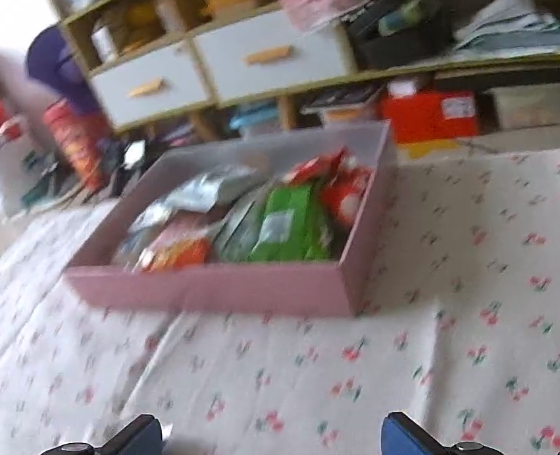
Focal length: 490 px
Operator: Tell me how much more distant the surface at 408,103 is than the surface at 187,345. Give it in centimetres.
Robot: 78.5 cm
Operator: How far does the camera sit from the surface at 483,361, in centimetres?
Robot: 24.6 cm
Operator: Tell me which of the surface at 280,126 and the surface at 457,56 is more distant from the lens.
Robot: The surface at 280,126
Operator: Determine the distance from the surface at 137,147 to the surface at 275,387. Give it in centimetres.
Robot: 127.5 cm
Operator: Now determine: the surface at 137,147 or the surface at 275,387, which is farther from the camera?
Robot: The surface at 137,147
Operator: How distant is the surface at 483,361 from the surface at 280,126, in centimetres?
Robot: 116.0 cm
